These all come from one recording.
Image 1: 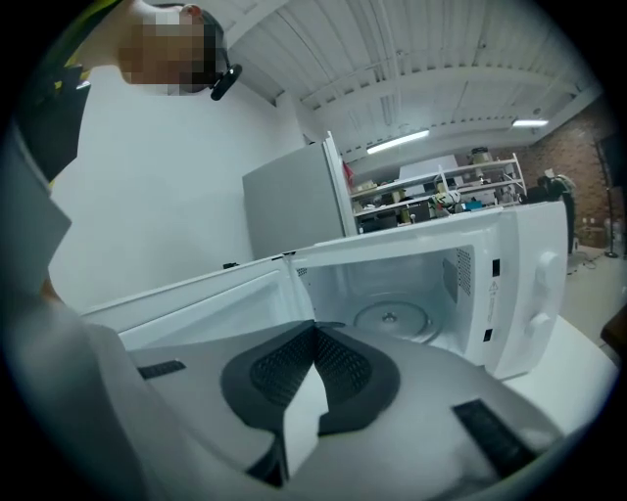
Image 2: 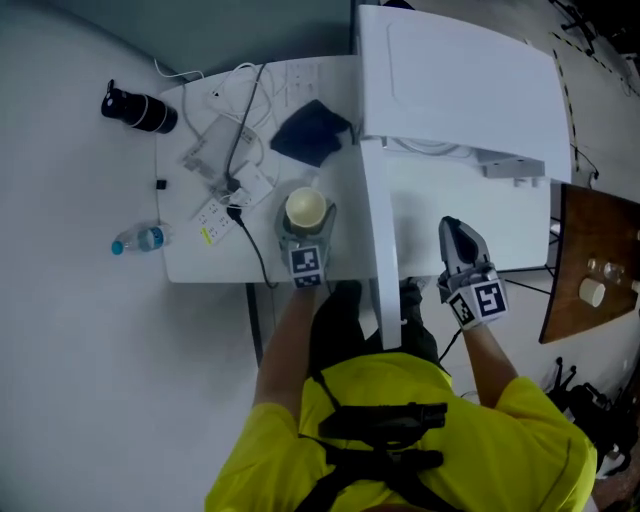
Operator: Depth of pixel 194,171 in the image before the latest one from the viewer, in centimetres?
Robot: ~60.8 cm
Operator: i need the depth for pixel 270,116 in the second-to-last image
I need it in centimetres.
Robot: ~123.9 cm
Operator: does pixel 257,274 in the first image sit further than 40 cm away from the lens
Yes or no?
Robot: no
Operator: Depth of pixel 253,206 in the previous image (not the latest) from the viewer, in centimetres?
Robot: ~75.8 cm
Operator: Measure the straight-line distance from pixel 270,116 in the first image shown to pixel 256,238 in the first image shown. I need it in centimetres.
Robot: ~144.2 cm
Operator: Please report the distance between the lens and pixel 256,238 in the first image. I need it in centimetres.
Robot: ~78.0 cm
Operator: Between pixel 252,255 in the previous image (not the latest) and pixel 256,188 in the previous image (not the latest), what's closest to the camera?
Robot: pixel 256,188 in the previous image (not the latest)
